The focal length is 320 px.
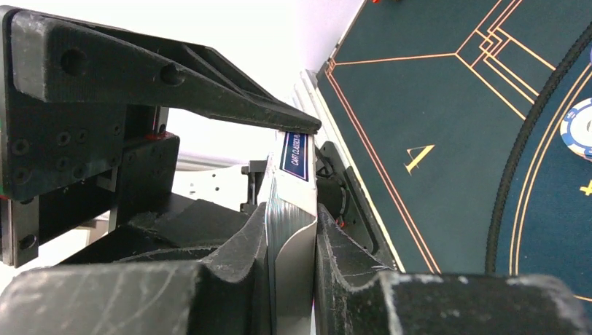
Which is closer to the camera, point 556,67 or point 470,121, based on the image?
point 556,67

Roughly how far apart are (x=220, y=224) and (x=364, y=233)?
271 mm

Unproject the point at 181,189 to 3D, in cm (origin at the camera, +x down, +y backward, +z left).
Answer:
(2.7, -38.8, 14.1)

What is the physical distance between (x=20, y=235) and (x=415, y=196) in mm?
337

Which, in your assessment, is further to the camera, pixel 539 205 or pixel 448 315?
pixel 539 205

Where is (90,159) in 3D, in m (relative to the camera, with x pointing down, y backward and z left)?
(-0.003, -0.130, 0.085)

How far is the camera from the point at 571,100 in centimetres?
23.6

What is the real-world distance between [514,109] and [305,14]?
15.30 inches

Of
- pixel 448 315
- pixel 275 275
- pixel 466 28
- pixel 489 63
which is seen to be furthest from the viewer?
pixel 466 28

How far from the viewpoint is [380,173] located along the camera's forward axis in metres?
0.412

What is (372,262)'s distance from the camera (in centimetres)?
7.9

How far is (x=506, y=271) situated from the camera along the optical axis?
0.853 feet

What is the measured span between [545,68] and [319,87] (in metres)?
0.366

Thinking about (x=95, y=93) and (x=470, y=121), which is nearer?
(x=95, y=93)

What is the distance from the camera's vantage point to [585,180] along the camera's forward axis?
222 millimetres

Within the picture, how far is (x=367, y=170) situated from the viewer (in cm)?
43.4

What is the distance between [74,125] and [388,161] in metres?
0.348

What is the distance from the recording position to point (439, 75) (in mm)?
348

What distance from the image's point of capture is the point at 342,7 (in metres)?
0.549

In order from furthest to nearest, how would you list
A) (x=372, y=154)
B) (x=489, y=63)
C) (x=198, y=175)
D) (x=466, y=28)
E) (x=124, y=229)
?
(x=372, y=154)
(x=198, y=175)
(x=466, y=28)
(x=489, y=63)
(x=124, y=229)

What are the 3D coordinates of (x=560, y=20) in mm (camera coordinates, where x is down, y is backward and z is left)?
(-119, -252, -213)

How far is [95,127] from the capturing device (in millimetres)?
127
